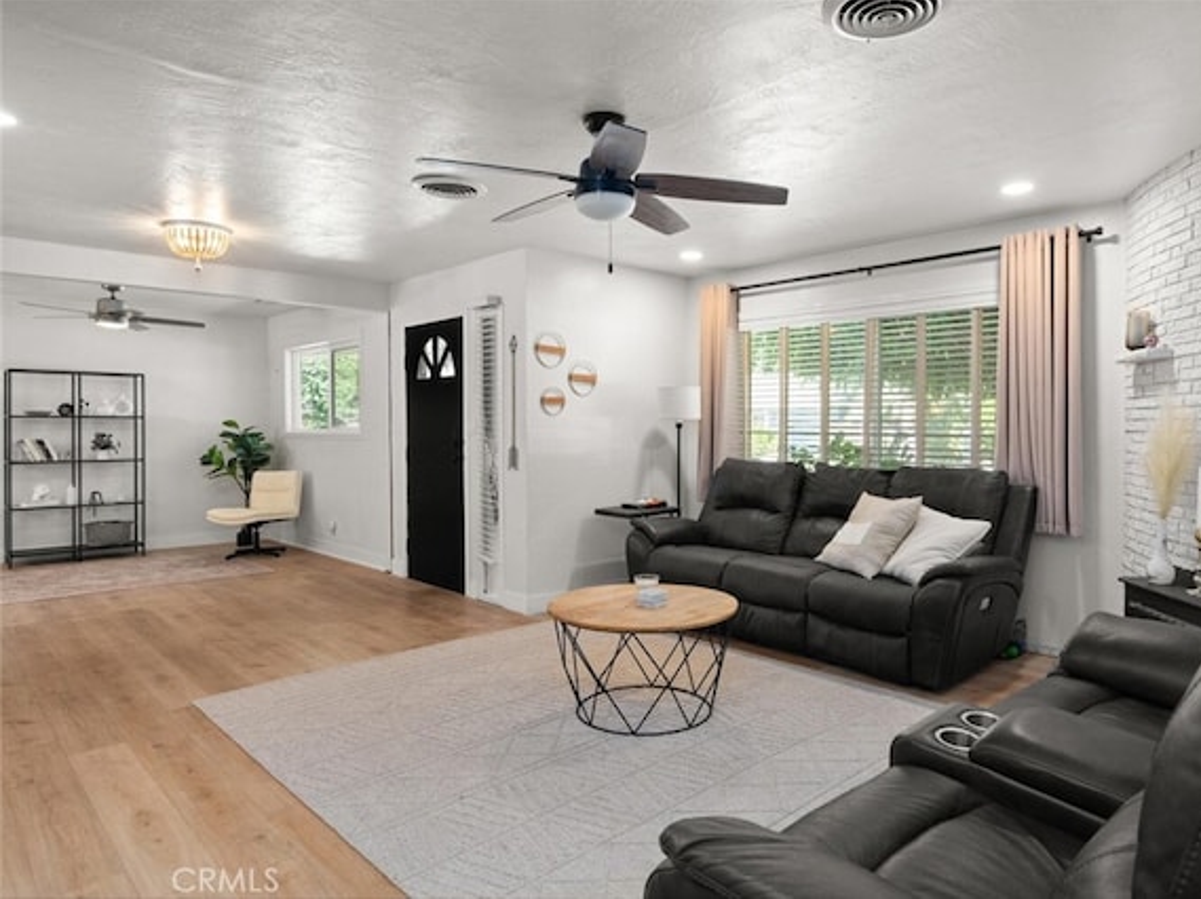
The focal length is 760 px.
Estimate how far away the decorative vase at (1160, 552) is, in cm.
332.0
